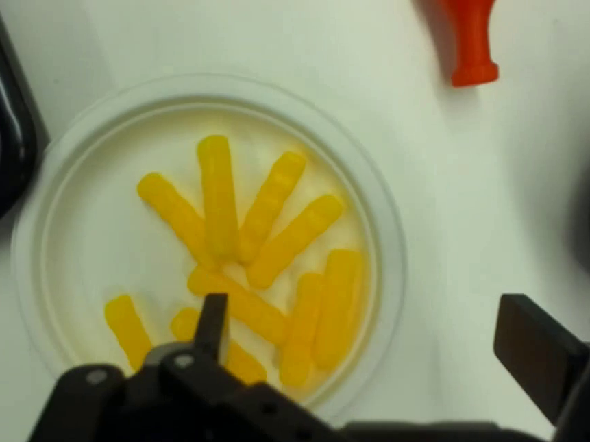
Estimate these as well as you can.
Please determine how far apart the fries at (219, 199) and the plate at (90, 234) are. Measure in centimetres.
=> Around 6.7 cm, point to point.
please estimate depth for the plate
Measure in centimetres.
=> Estimated at 23.8 cm.
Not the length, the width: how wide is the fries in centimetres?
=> I'd estimate 1.4 cm.
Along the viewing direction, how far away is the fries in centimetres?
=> Roughly 22.0 cm from the viewpoint.
